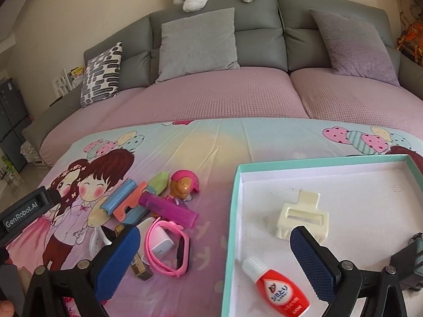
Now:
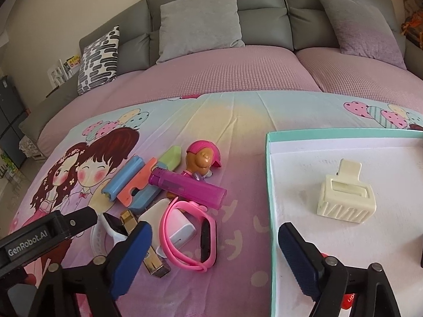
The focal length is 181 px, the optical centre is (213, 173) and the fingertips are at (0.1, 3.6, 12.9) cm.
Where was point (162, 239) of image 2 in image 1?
[146, 250]
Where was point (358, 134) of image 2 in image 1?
[328, 163]
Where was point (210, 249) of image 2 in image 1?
[182, 260]
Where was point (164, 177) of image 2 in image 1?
[150, 200]
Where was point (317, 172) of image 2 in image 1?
[282, 199]
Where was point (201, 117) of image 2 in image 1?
[188, 145]
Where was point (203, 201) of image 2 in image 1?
[179, 221]
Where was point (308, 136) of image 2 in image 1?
[276, 167]
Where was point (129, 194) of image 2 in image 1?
[123, 211]
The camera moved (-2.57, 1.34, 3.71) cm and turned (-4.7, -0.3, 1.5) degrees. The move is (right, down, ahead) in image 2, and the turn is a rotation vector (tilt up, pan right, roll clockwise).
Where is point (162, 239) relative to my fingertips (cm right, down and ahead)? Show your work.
In image 1: (146, 250)
Lens distortion: too large to triangulate
Depth by eye ≈ 13.0 cm
Right of the camera ≈ -4.0 cm
Down from the camera ≈ 5.2 cm
Offset = (right, down, depth) − fingertips = (-4.0, 5.2, 13.0) − (0.1, 3.6, 12.9) = (-4.1, 1.6, 0.1) cm
Between the fingers? maybe
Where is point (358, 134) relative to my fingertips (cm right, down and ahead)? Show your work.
In image 1: (328, 163)
Lens distortion: too large to triangulate
Depth by eye ≈ 16.0 cm
Right of the camera ≈ 17.2 cm
Down from the camera ≈ -4.6 cm
Offset = (right, down, depth) − fingertips = (17.2, -4.6, 16.0) − (0.1, 3.6, 12.9) = (17.1, -8.2, 3.1) cm
Between the fingers? no
